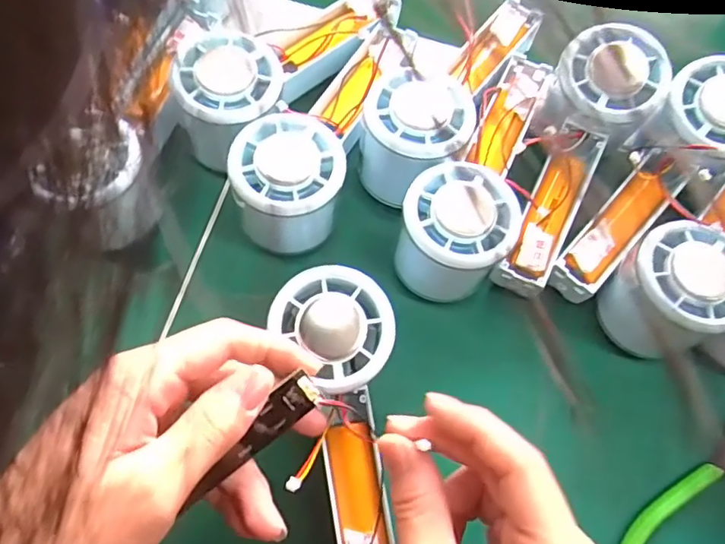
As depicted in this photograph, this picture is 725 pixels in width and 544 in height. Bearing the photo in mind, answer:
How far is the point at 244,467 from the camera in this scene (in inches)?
10.04

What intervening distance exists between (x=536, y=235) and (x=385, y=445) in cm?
14.7

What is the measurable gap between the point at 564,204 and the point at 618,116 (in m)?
0.05

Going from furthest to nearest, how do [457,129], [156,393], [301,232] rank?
[301,232] → [457,129] → [156,393]

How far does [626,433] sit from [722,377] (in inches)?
2.51

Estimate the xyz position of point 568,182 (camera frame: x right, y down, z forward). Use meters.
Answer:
(0.115, -0.050, 0.331)

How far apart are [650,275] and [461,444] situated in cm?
13.4

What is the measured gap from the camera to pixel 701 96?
0.32 metres

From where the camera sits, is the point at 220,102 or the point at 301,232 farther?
the point at 301,232

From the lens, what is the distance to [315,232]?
0.34 metres

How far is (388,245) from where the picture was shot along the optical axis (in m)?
0.35

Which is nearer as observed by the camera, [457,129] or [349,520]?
[349,520]

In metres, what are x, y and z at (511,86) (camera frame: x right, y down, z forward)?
(0.087, -0.109, 0.349)

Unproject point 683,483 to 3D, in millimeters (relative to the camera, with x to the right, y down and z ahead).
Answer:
(167, 110, 311)

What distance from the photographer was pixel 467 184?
299 mm

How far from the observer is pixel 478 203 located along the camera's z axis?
0.30 metres

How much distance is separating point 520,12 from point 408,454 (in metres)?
0.28

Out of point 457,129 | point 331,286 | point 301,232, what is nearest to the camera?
point 331,286

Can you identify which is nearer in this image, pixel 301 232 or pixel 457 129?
pixel 457 129

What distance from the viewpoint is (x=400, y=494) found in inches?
9.19

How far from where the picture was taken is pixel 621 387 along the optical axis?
0.33 meters

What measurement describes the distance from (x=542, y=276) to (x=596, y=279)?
3.0cm

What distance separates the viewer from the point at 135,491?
19.9 centimetres
